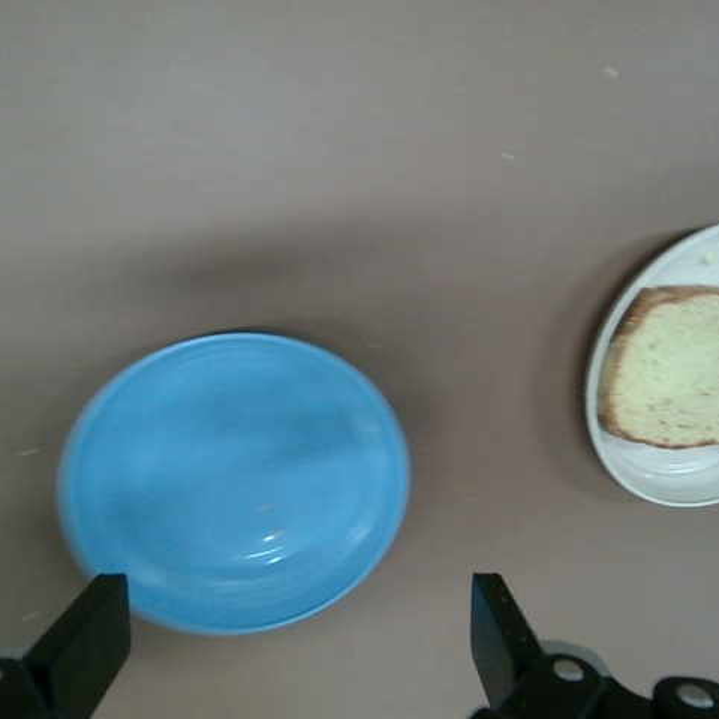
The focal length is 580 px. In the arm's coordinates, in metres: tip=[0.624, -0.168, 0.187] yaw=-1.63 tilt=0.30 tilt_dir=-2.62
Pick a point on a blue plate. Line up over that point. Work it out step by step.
Blue plate: pixel (232, 478)
Spot straight below the gripper: (266, 369)
Error right in the picture ≈ -0.025 m
Error up in the picture ≈ -0.071 m
Picture right, in the arm's axes = (cos(yaw), sin(yaw)) = (cos(-1.63), sin(-1.63)) = (-0.059, -0.998)
Picture up, in the arm's axes = (-sin(yaw), cos(yaw)) = (0.998, -0.059)
Move = error right * picture right + error up * picture up = -0.025 * (-0.059, -0.998) + (-0.071) * (0.998, -0.059) = (-0.069, 0.029) m
Goal = tip + move = (0.624, -0.168) + (-0.069, 0.029) = (0.555, -0.139) m
Length of the move = sqrt((-0.069)^2 + 0.029^2) = 0.075 m
Lined up before moving (within 0.02 m)? 0.075 >= 0.02, so no
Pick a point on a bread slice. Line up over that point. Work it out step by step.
Bread slice: pixel (698, 363)
Spot straight below the gripper: (266, 369)
Error right in the picture ≈ 0.292 m
Error up in the picture ≈ -0.021 m
Picture right, in the arm's axes = (cos(yaw), sin(yaw)) = (cos(-1.63), sin(-1.63)) = (-0.059, -0.998)
Picture up, in the arm's axes = (-sin(yaw), cos(yaw)) = (0.998, -0.059)
Move = error right * picture right + error up * picture up = 0.292 * (-0.059, -0.998) + (-0.021) * (0.998, -0.059) = (-0.038, -0.290) m
Goal = tip + move = (0.624, -0.168) + (-0.038, -0.290) = (0.586, -0.458) m
Length of the move = sqrt((-0.038)^2 + (-0.290)^2) = 0.292 m
Lined up before moving (within 0.02 m)? 0.292 >= 0.02, so no
